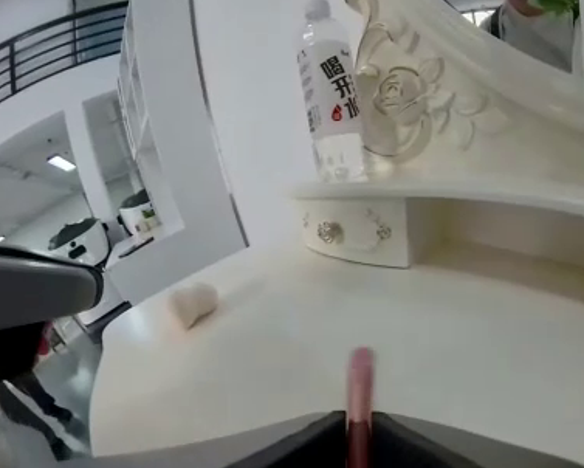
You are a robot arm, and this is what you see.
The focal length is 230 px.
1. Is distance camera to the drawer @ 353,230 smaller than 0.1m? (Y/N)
N
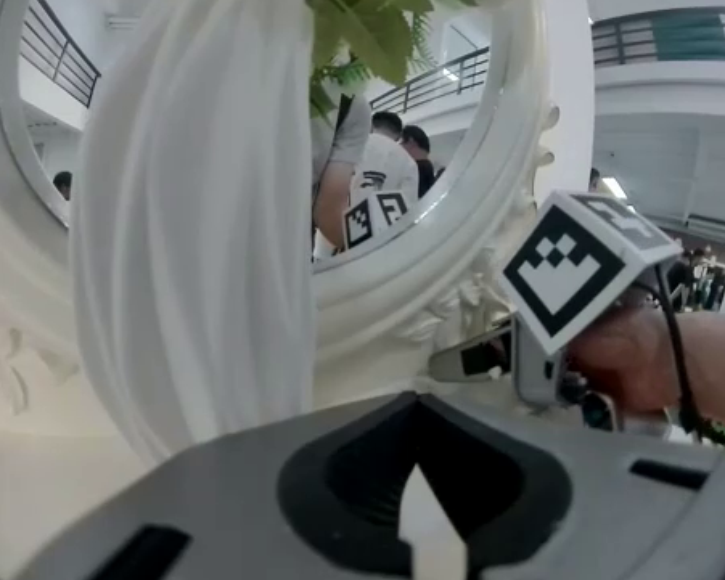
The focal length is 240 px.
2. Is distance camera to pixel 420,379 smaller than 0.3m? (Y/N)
Y
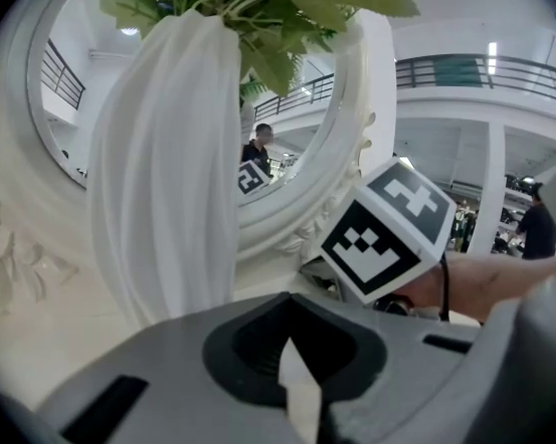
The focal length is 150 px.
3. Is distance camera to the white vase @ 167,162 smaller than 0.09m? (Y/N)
Y
